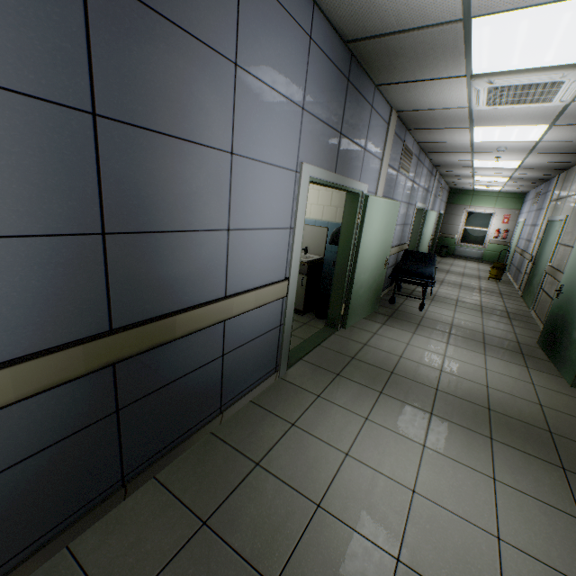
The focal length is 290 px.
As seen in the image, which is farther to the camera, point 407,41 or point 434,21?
point 407,41

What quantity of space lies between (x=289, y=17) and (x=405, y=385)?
3.50 metres

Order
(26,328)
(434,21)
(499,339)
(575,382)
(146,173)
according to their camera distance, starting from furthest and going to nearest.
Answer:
(499,339), (575,382), (434,21), (146,173), (26,328)

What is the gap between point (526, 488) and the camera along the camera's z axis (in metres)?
2.15

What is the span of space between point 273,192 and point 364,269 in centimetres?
265

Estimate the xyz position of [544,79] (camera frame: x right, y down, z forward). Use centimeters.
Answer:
(248, -201, 278)

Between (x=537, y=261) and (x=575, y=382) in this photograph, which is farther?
(x=537, y=261)

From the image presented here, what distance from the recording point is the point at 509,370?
12.7ft

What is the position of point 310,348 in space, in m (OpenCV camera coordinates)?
(0.30, 0.80, 3.81)

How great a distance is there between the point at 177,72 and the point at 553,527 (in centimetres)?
352

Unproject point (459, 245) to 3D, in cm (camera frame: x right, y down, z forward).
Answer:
(859, -214, 1443)

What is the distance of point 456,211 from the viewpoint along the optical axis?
46.6 feet

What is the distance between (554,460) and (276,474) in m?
2.38

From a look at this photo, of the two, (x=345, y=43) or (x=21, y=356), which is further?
(x=345, y=43)

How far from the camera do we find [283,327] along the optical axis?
9.76ft

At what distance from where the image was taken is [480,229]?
1395 cm

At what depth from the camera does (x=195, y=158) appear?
1.64 metres

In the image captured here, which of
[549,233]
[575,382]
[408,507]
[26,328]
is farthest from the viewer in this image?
[549,233]

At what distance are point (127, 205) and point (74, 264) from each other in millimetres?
356

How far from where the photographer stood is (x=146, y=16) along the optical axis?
1.26 meters

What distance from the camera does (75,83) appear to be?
1.11m

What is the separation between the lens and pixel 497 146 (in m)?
5.55

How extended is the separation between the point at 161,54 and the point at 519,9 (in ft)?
8.10
